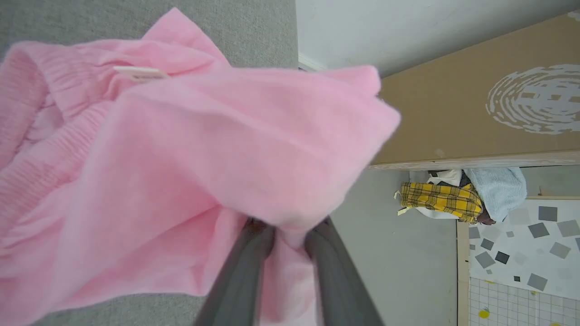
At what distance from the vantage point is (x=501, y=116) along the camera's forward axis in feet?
1.462

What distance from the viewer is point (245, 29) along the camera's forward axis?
22.0cm

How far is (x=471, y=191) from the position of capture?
96.6 cm

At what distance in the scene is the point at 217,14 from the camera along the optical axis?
202 millimetres

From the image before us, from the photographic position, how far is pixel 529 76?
1.355 ft

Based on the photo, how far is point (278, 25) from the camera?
0.807 ft

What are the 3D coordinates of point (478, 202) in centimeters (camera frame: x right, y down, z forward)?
(83.8, 17.5, 96.2)

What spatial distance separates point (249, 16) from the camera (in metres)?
0.223

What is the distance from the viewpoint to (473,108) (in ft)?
1.614

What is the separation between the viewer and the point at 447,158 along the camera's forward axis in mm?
570
